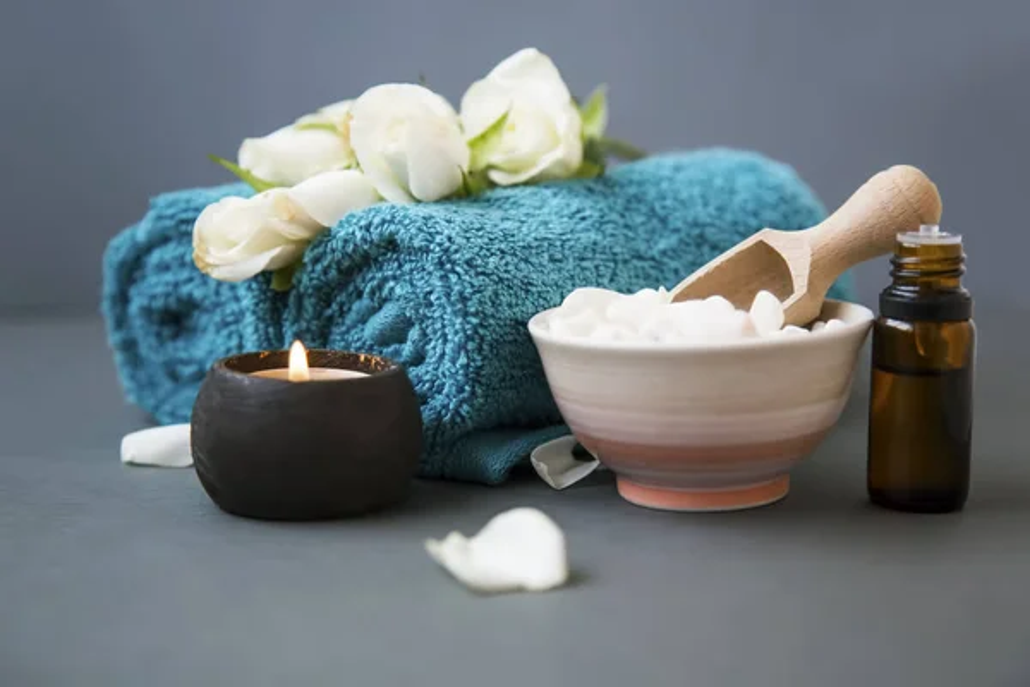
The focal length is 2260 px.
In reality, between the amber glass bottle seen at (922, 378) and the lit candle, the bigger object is the amber glass bottle.
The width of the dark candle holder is 64 millimeters.
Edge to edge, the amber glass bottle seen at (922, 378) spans 27 millimeters.
